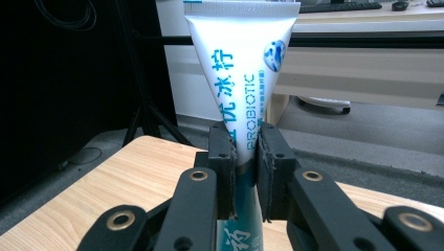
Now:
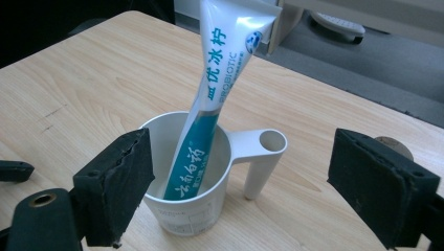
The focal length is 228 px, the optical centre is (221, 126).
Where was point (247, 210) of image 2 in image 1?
out of view
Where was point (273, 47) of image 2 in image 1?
hidden
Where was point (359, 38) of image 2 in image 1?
[347, 108]
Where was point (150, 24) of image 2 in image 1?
[160, 147]
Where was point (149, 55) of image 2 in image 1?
[162, 181]
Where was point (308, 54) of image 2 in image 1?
[305, 131]
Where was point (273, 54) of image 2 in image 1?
hidden
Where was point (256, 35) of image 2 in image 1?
moved
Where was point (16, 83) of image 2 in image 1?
[34, 236]
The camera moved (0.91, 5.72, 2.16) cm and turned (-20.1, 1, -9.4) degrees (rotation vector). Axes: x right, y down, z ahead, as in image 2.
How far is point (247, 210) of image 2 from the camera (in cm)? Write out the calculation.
In image 1: out of view, so can't triangulate
Estimated depth ≈ 23.2 cm
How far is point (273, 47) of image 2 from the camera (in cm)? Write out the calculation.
In image 1: hidden, so can't triangulate
Estimated depth ≈ 149.9 cm
